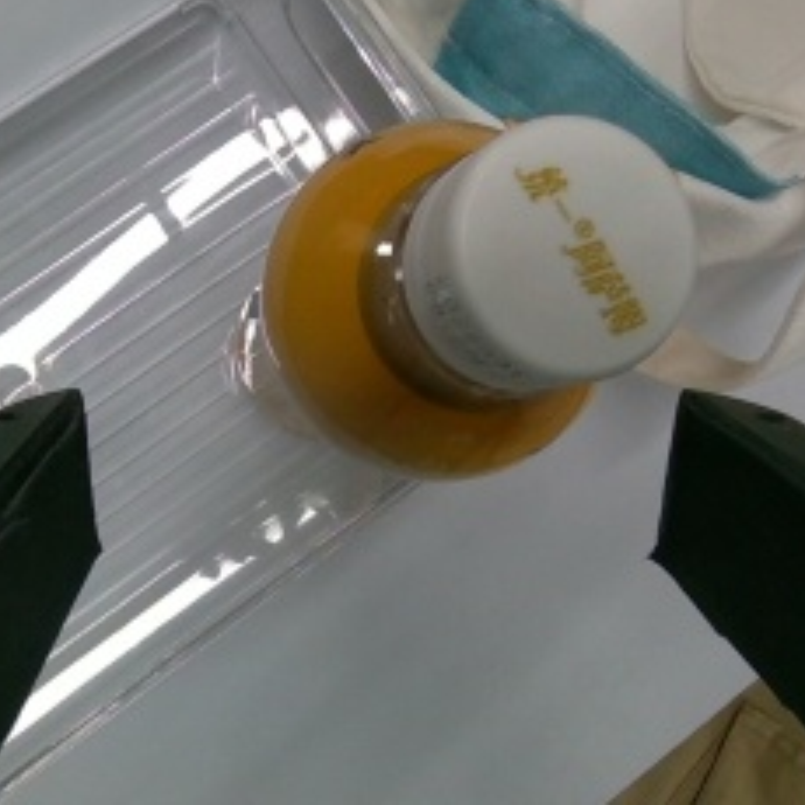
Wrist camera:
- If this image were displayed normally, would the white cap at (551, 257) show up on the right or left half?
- Right
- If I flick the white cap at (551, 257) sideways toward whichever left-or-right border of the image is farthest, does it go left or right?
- Left
